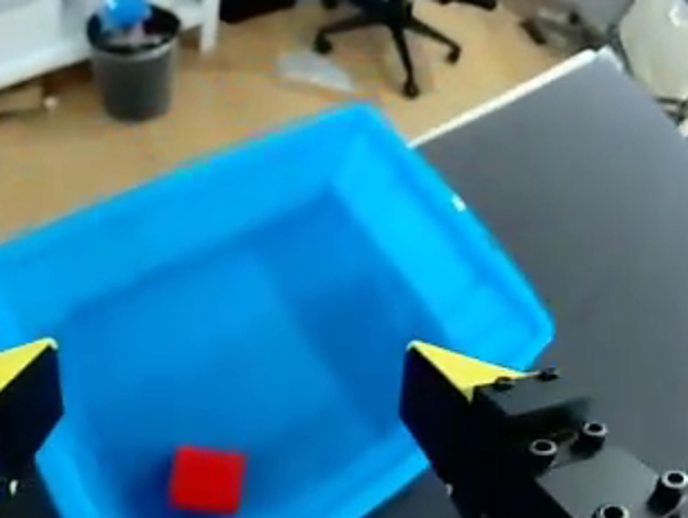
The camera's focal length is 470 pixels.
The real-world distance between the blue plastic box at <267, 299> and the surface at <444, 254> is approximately 0.10 m.
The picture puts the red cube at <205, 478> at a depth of 0.19 m.
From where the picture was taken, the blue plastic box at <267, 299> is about 0.27 m away.
